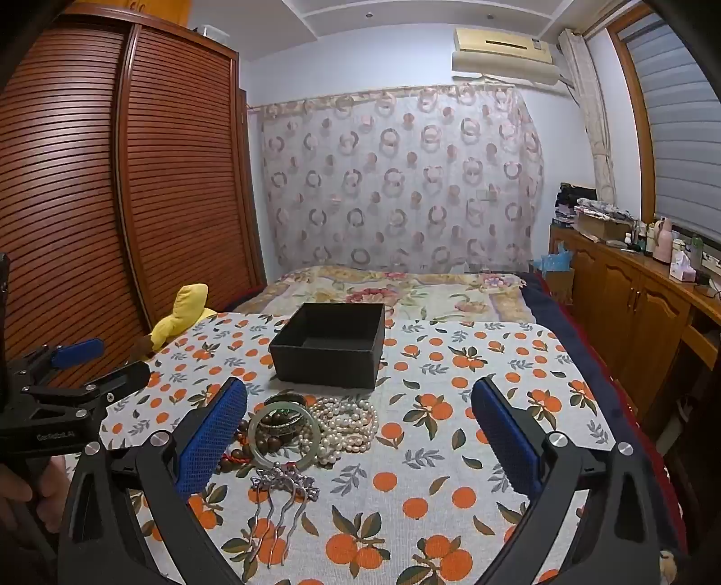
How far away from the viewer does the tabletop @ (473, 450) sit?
About 22 cm
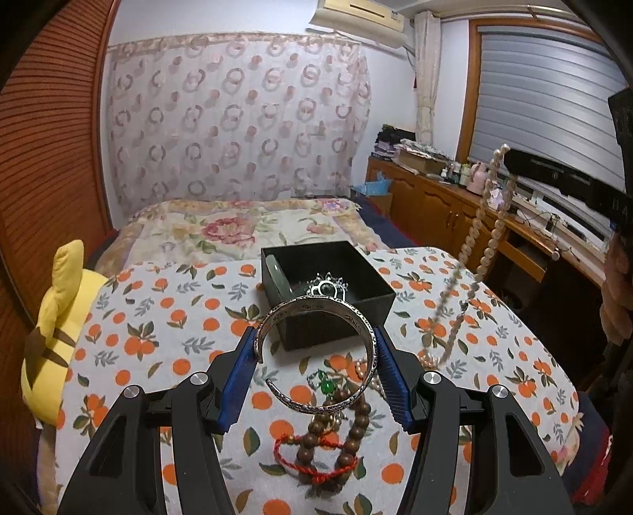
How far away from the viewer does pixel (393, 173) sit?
About 190 cm
